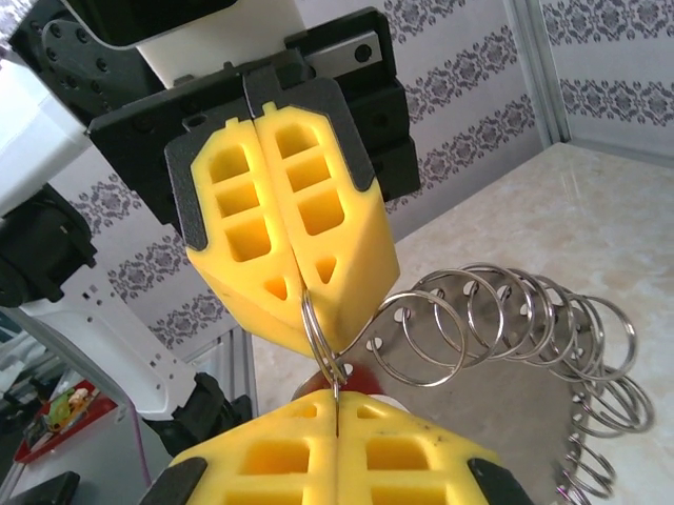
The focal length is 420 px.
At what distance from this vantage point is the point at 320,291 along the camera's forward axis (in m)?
0.093

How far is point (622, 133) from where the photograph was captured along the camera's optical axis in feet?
2.271

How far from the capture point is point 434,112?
0.773 metres

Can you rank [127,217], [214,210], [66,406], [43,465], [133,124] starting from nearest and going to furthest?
[214,210] < [133,124] < [127,217] < [43,465] < [66,406]

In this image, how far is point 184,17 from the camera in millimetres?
113

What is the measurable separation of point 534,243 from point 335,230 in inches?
23.50

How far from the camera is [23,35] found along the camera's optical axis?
0.679 ft

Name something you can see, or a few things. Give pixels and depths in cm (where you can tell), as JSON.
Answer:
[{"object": "small silvery rings", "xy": [527, 327]}, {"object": "key", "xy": [319, 339], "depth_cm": 9.1}]

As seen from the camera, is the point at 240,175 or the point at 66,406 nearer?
the point at 240,175

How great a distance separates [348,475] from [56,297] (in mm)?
411

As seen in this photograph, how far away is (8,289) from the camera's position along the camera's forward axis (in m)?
0.359

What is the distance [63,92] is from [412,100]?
633mm

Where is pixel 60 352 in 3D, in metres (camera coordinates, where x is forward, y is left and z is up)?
(0.730, 0.492, -0.171)

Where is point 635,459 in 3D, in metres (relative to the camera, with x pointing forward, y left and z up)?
(0.349, -0.254, -0.172)

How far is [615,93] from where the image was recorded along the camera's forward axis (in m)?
0.663

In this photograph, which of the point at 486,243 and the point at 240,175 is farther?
the point at 486,243

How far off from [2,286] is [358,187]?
39.6 centimetres

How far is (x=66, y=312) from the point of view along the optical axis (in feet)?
1.281
